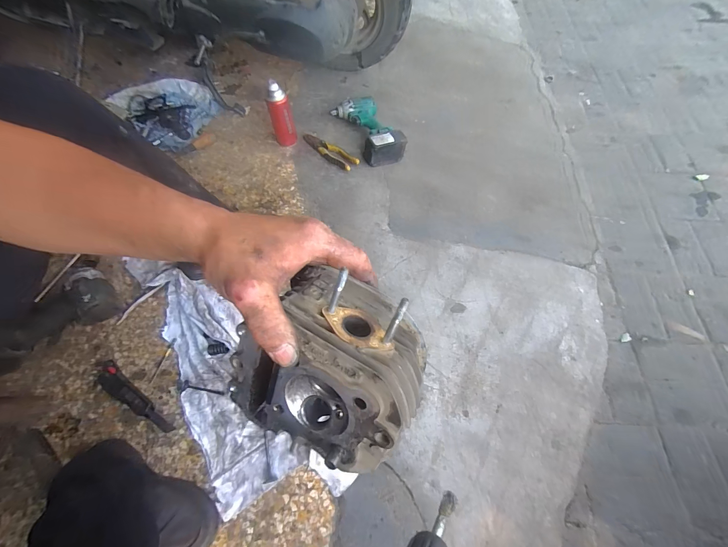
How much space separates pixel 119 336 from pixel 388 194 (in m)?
0.699

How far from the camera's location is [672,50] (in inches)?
54.00

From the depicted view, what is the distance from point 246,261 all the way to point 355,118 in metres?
0.850

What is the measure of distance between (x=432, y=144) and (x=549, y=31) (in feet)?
3.380

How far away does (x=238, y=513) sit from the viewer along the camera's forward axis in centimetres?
52.5

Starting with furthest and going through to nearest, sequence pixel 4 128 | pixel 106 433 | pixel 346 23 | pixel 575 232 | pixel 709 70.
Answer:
pixel 709 70, pixel 575 232, pixel 346 23, pixel 106 433, pixel 4 128

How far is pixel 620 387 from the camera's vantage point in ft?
2.482

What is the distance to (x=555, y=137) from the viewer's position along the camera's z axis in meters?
1.103

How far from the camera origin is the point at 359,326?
23.2cm

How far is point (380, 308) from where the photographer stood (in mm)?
247

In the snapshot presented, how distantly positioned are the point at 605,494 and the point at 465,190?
77.3 centimetres

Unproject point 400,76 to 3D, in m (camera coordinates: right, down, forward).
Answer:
(0.122, -0.659, 1.064)

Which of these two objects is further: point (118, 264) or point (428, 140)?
point (428, 140)

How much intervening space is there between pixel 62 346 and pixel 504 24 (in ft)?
6.087

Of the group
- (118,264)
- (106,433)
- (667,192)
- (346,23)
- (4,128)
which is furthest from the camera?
(667,192)

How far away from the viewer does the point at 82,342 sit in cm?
66.1

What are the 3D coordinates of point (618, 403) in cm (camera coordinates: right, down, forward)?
(59.5, 30.3, 74.1)

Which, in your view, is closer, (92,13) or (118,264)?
(118,264)

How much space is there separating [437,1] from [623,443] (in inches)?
64.24

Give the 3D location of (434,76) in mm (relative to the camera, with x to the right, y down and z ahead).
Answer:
(251, -699, 1129)

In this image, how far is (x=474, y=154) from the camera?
3.201 feet

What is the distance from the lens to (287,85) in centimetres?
104.6
